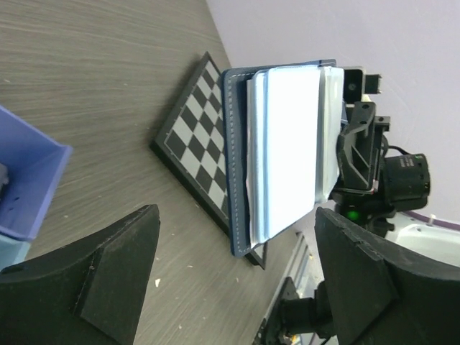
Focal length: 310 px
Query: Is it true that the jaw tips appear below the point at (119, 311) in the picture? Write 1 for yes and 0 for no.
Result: 0
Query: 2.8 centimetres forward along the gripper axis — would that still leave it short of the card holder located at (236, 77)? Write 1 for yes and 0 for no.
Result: 1
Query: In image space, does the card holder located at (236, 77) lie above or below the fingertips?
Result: above
